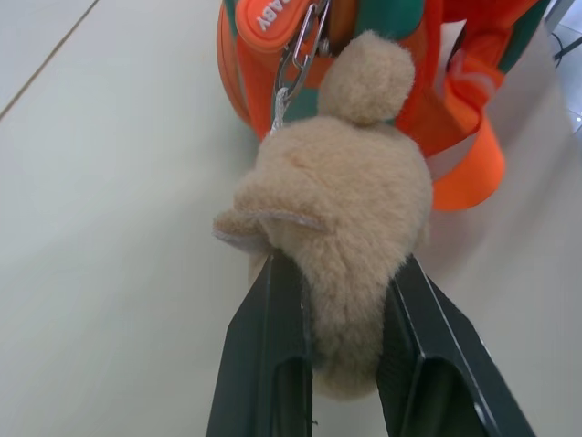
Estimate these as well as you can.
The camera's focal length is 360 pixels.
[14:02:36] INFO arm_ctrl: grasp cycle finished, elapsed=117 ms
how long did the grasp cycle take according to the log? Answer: 117 ms
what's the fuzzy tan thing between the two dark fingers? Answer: it's a soft plush toy that looks like a stuffed animal.
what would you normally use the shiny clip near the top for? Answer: it's used for hooking or fastening one thing to another.
Which object has the greater depth, the tan plush bear @ <342, 237> or the spot at <346, 52>? Answer: spot at <346, 52>
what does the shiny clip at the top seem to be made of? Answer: it looks like it's made of metal.
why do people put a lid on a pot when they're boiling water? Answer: the lid traps heat so the water boils faster.
